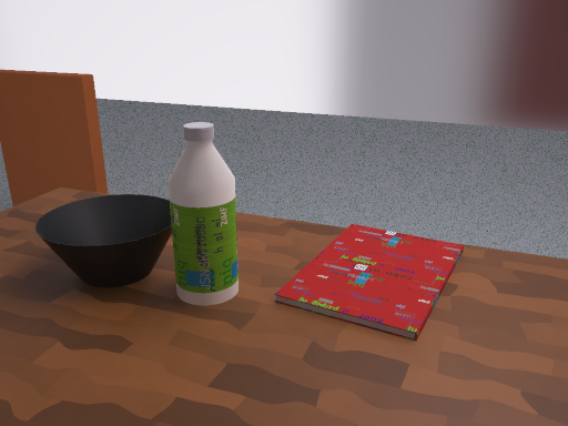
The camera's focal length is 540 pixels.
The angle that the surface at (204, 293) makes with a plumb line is 1 deg.
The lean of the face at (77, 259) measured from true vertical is 29 deg.
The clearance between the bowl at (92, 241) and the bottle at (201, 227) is 1.0 centimeters.
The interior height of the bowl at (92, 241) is 6.5 centimeters.
